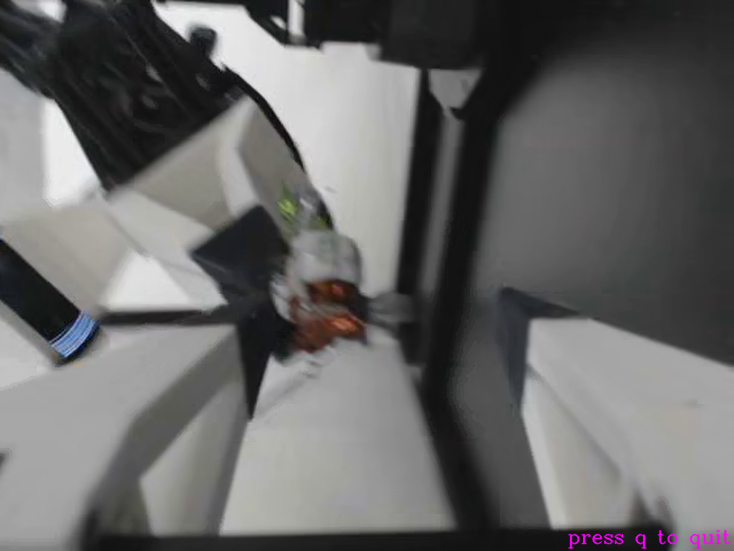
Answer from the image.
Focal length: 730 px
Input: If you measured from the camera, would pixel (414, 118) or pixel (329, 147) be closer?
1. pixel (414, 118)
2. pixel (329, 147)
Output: 1
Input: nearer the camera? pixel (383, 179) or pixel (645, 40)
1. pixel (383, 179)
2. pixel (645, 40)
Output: 2
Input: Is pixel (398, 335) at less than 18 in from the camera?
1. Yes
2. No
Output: 2
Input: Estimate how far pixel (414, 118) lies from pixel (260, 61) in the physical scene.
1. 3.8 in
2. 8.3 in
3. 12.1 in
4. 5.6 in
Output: 2
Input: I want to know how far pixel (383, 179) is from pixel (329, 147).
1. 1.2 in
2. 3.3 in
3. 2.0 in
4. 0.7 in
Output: 2
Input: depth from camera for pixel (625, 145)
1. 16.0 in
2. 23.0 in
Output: 1
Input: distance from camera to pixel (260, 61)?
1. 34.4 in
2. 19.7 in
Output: 1
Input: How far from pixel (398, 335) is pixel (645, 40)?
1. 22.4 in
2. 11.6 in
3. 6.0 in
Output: 1
